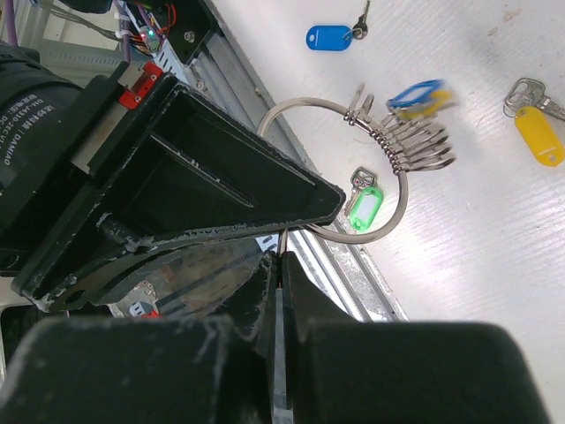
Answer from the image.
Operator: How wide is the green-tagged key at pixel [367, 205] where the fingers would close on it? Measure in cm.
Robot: 2.3
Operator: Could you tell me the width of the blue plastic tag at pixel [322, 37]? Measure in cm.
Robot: 2.2
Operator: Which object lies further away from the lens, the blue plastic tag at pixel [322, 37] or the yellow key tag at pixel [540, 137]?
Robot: blue plastic tag
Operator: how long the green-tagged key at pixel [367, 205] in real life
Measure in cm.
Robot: 4.8
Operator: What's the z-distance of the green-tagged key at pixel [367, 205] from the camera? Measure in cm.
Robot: 34.4
